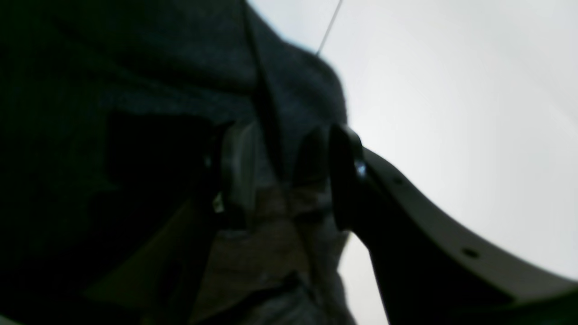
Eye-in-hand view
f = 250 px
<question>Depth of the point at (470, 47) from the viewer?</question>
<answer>16.0 centimetres from the camera.</answer>
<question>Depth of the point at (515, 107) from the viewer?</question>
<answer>18.7 centimetres from the camera.</answer>
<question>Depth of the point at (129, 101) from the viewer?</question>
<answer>9.8 centimetres from the camera.</answer>
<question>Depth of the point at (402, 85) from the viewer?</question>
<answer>14.7 centimetres from the camera.</answer>
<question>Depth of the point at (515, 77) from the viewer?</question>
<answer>18.0 centimetres from the camera.</answer>
